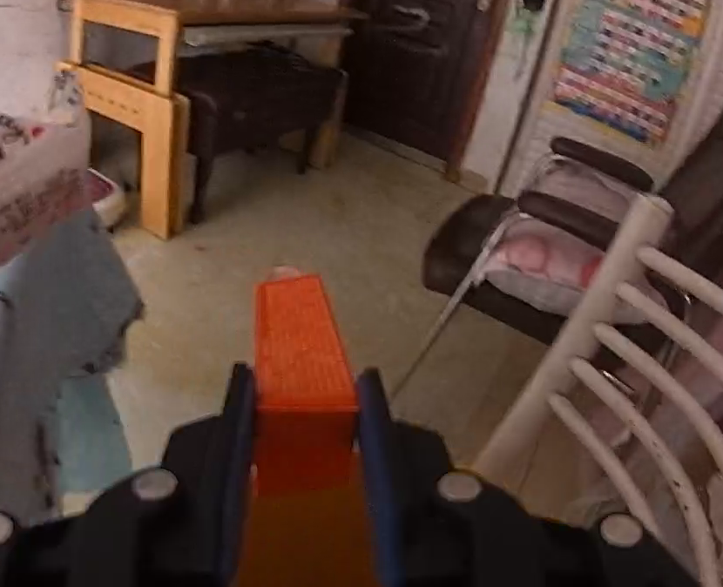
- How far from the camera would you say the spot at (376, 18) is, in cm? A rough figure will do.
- 256 cm
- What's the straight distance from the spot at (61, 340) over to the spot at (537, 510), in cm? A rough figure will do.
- 109 cm
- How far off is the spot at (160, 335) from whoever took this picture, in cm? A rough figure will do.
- 131 cm
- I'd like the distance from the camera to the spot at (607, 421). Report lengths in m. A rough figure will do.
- 1.24 m
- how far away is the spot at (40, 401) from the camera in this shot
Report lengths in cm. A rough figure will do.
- 30 cm
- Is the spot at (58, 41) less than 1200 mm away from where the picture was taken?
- no
